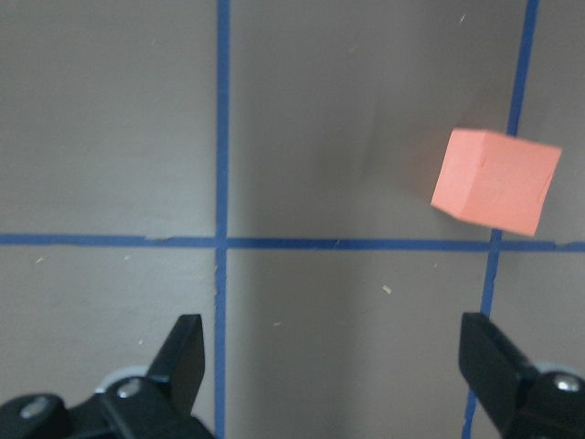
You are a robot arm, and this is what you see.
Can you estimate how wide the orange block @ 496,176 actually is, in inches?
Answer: 3.1 in.
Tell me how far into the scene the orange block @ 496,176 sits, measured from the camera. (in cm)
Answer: 30.4 cm.
